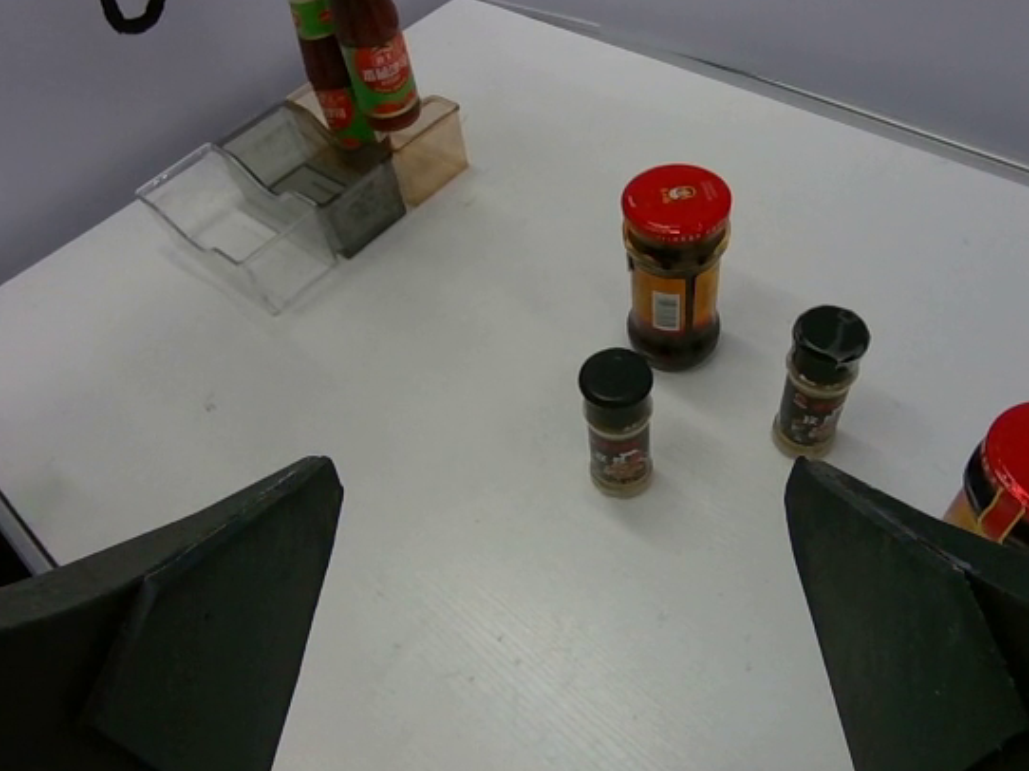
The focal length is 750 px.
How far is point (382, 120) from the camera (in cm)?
61.7
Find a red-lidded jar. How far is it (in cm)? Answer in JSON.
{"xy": [676, 264], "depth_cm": 44.6}
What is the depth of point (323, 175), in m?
0.71
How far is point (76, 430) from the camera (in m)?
0.55
